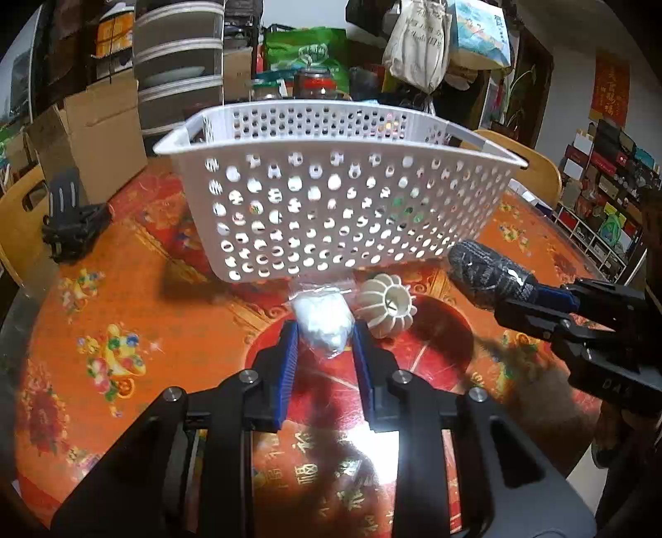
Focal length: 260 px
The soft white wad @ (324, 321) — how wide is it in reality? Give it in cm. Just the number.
2.7
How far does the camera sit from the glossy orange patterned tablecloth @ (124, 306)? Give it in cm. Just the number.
17.3
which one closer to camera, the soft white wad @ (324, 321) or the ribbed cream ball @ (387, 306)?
soft white wad
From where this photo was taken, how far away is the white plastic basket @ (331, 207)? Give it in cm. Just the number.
15.7
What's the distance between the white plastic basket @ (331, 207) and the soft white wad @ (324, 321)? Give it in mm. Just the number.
75
